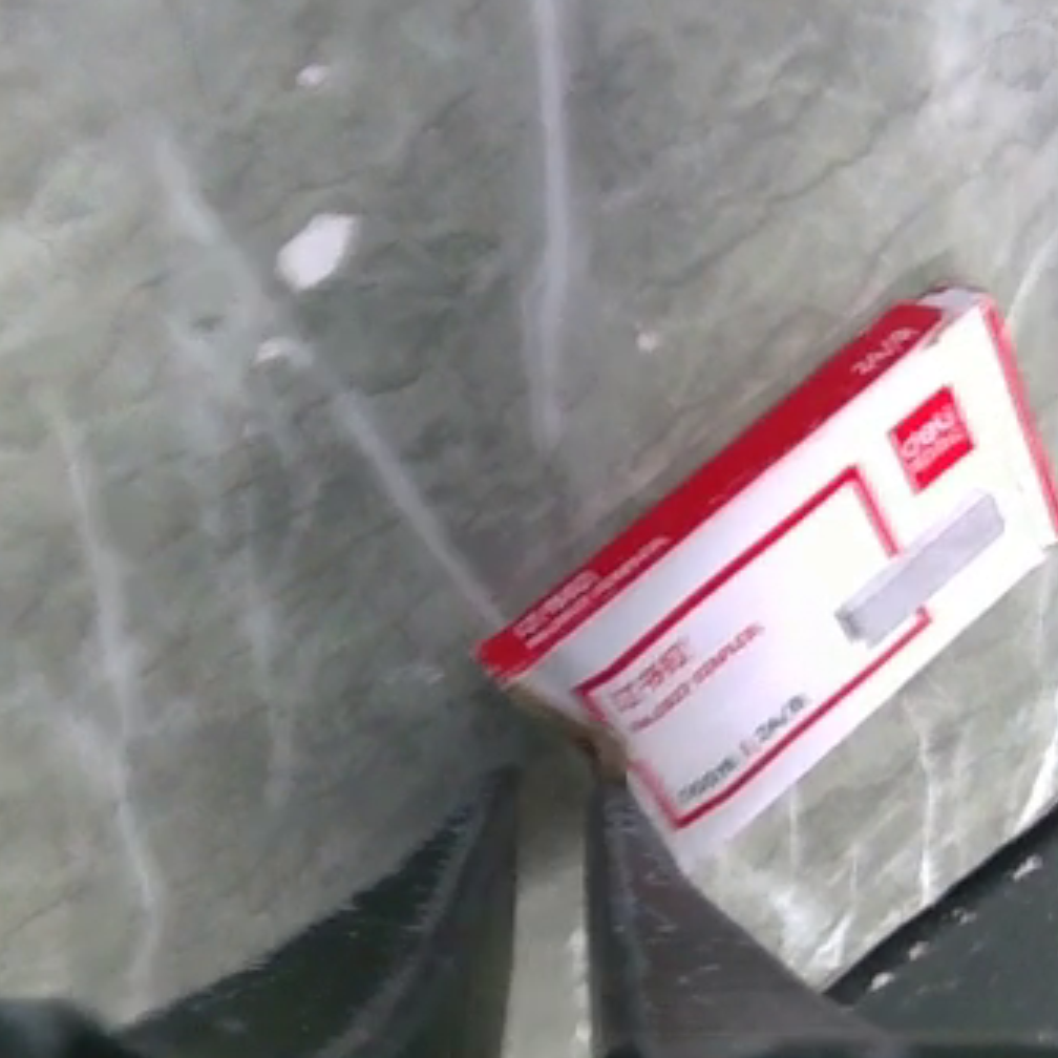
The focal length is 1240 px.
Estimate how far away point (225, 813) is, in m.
0.14
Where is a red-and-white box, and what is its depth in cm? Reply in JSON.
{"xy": [870, 517], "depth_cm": 14.6}
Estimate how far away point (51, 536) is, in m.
0.12
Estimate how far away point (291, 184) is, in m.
0.12
